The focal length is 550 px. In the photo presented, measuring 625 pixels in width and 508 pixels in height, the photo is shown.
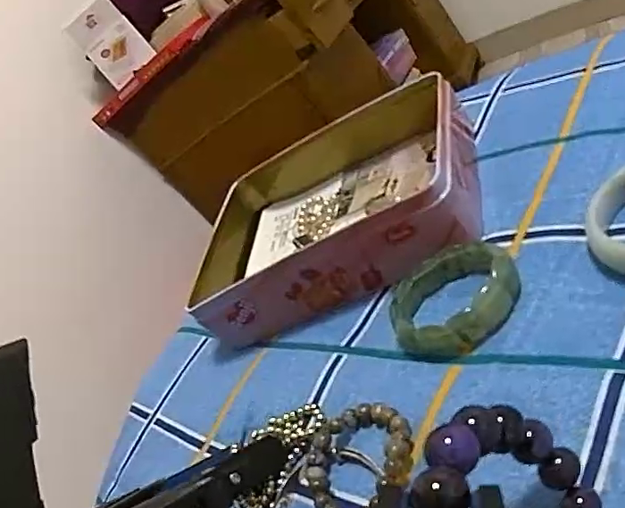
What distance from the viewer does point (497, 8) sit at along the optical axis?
2005mm

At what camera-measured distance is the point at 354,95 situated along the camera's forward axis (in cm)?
131.7

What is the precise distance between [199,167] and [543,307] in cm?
135.5

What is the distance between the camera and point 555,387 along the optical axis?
0.19 m

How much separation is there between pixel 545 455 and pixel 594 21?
7.310 feet

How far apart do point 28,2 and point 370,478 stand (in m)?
1.65

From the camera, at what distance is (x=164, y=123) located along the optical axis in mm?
1407

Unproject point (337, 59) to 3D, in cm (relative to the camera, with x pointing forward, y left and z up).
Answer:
(128.3, -4.1, 47.6)

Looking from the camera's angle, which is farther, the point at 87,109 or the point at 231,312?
the point at 87,109

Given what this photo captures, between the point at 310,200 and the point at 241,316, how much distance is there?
0.458 feet

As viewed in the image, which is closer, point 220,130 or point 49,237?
point 49,237

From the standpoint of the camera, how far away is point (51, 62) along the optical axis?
135.3 centimetres

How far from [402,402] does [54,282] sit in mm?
1183

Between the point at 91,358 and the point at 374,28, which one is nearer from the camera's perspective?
the point at 91,358

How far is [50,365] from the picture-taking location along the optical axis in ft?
3.76

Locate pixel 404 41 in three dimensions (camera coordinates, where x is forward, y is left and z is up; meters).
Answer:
(1.680, -0.263, 0.700)

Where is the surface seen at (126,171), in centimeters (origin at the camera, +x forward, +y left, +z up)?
(146.7, 52.4, 24.2)

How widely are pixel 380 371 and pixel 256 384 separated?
10.0 cm

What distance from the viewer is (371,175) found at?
1.385ft

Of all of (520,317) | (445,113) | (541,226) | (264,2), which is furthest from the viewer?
(264,2)

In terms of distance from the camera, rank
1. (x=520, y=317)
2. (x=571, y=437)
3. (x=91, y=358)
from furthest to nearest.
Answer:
(x=91, y=358), (x=520, y=317), (x=571, y=437)

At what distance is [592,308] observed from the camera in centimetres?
20.3

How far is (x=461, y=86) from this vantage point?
1965mm
